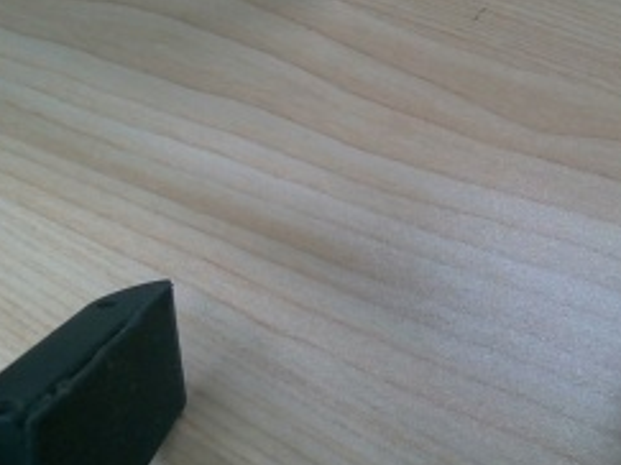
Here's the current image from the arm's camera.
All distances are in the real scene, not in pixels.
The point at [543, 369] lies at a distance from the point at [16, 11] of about 16 cm.
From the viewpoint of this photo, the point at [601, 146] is 12 cm away.
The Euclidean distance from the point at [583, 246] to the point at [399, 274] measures 4 cm.
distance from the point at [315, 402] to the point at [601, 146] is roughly 8 cm
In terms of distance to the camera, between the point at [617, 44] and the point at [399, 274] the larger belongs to the point at [617, 44].
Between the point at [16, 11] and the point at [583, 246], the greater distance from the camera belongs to the point at [16, 11].
